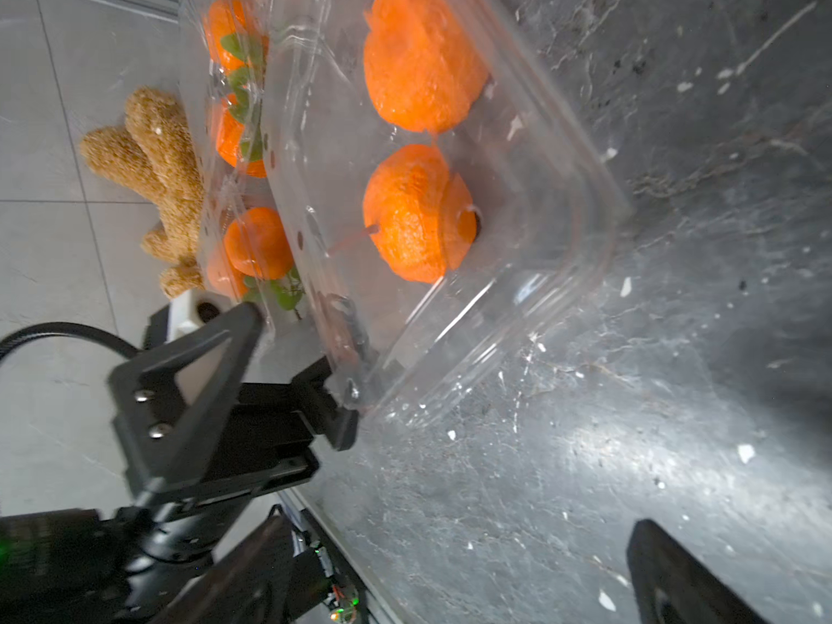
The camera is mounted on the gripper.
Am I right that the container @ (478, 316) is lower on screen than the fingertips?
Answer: No.
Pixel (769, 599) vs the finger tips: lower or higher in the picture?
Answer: Pixel (769, 599) is lower in the picture.
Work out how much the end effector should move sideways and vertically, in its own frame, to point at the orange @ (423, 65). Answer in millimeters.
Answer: Go 19 millimeters left and 110 millimeters up.
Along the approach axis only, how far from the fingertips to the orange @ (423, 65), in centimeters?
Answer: About 12.0 centimeters along the axis.
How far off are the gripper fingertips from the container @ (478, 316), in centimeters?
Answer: Roughly 11.8 centimeters.
